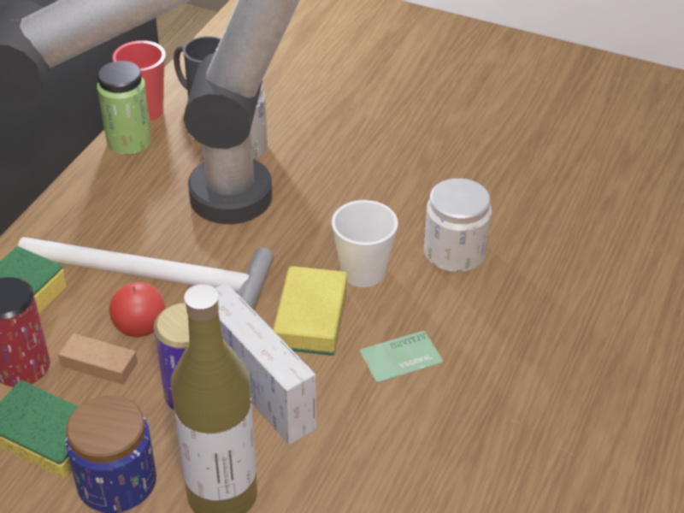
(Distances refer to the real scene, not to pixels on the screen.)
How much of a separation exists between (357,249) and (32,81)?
1.413 ft

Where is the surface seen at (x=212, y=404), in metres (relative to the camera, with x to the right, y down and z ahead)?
(-0.122, 0.140, 1.129)

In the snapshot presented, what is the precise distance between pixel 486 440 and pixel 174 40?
1.97 metres

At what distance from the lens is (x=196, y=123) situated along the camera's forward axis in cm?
148.9

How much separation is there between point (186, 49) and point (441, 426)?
0.68 metres

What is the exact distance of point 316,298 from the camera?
145.1 centimetres

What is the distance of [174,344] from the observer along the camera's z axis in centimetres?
127.9

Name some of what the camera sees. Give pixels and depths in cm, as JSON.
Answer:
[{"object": "box", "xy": [269, 368], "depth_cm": 128.8}]

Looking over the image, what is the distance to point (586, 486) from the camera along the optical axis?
51.00 inches

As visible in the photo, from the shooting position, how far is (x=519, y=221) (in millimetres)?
1603

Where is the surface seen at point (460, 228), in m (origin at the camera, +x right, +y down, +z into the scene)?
(0.146, -0.034, 1.476)

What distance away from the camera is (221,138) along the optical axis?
4.927 ft

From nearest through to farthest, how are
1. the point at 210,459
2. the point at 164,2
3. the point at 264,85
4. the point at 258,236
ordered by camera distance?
the point at 210,459
the point at 164,2
the point at 258,236
the point at 264,85

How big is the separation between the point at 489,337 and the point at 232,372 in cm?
42.6

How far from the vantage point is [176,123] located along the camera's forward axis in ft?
5.75

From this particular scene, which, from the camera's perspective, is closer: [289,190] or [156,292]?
[156,292]

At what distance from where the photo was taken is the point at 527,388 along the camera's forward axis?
1.39m

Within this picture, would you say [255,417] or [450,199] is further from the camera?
[450,199]
